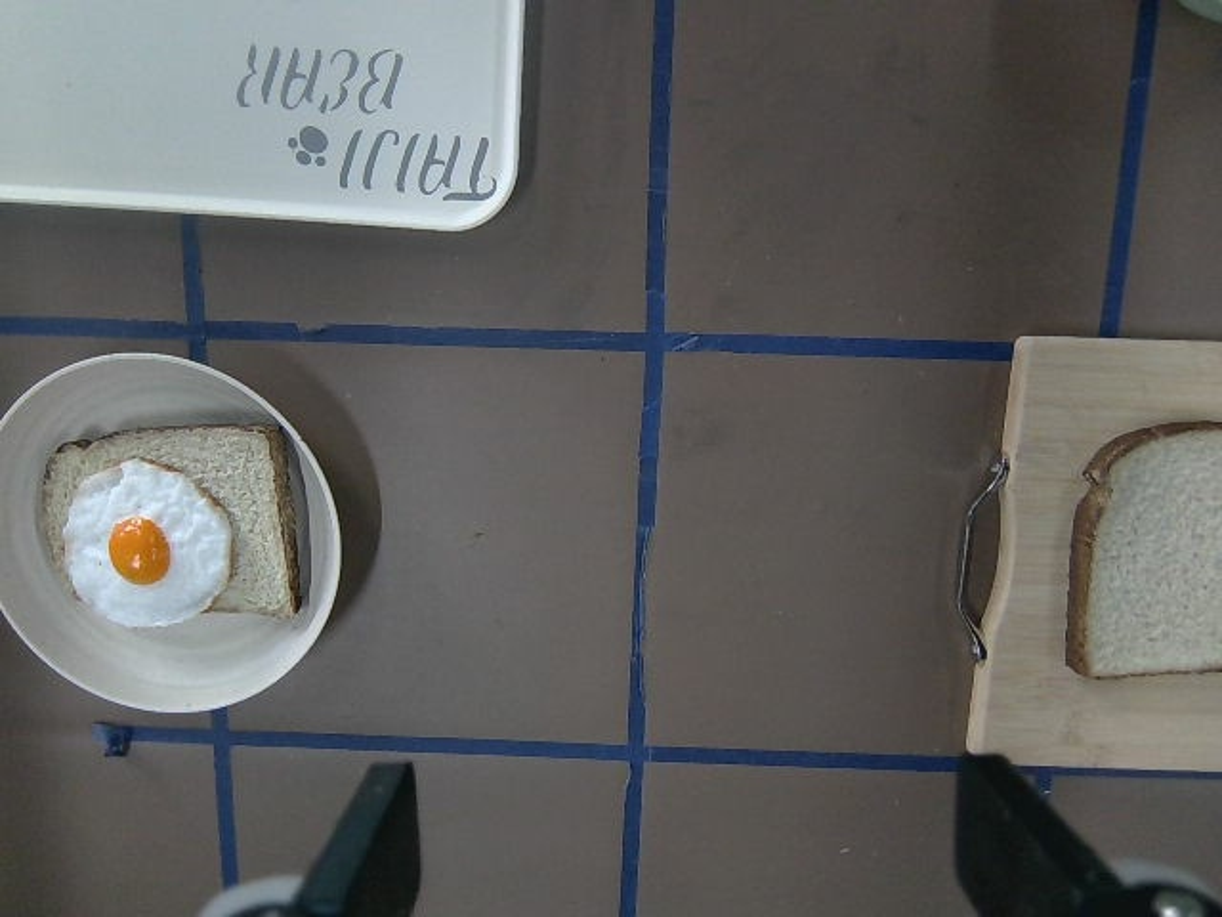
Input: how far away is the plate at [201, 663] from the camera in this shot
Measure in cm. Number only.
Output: 50.1
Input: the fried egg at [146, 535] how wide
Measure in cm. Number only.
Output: 9.1
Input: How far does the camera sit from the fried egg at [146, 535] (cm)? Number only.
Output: 46.4
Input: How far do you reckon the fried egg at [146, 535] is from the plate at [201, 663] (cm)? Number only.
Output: 8.5
